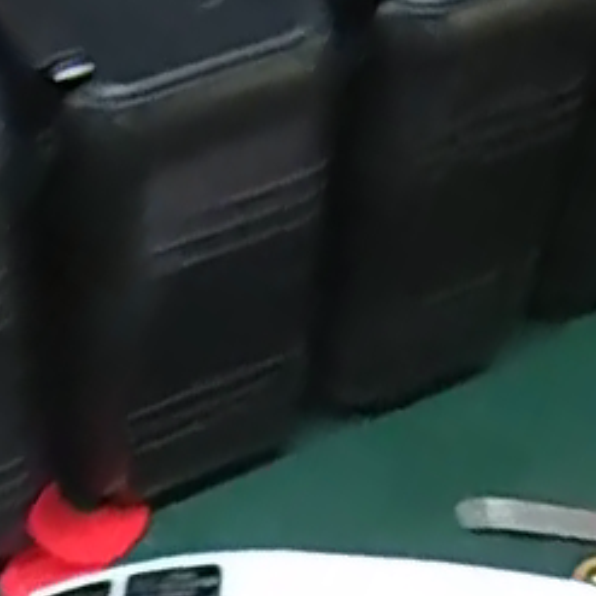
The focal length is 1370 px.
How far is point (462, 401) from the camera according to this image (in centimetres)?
43.0

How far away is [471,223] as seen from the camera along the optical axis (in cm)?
37.9

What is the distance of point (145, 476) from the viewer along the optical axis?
0.382m

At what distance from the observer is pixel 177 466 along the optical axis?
0.388 meters

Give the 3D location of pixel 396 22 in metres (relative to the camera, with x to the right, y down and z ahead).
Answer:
(0.023, -0.064, 0.322)

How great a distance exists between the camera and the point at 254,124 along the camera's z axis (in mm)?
309

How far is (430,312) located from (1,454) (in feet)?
0.429

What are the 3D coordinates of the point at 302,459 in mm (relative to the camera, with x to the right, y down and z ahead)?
(1, 49, 414)

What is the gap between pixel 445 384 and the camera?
429 millimetres

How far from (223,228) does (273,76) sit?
0.038 meters

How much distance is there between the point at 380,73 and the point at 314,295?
66mm

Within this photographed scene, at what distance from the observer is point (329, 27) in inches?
12.34

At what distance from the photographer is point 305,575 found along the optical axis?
34.4 cm

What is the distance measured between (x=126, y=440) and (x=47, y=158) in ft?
0.330

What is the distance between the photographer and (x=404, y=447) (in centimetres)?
42.2

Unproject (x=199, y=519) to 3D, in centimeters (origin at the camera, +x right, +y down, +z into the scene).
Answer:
(-2.9, 6.5, 40.0)
